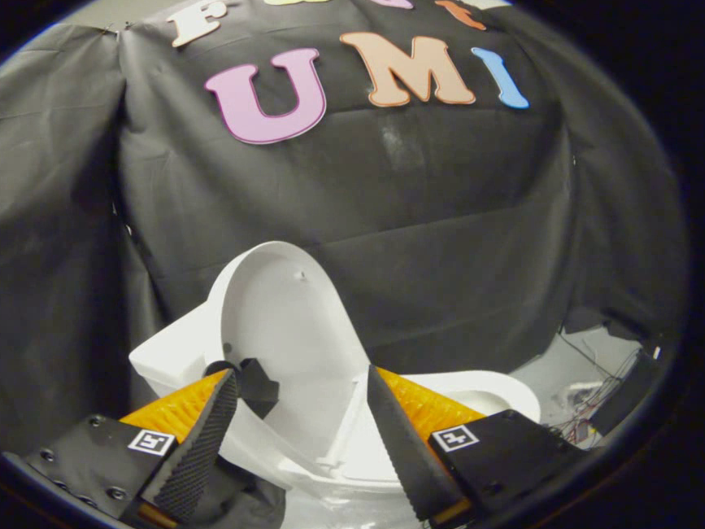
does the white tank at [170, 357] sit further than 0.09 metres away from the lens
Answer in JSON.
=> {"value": true}
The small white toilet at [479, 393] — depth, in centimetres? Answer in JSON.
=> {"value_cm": 43.8}
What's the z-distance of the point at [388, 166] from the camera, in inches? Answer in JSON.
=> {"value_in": 25.0}
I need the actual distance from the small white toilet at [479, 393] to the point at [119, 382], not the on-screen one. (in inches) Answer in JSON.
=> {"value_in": 29.9}
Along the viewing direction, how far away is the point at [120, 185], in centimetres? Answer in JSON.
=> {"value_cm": 50.0}
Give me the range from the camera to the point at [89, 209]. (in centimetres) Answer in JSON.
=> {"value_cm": 37.7}
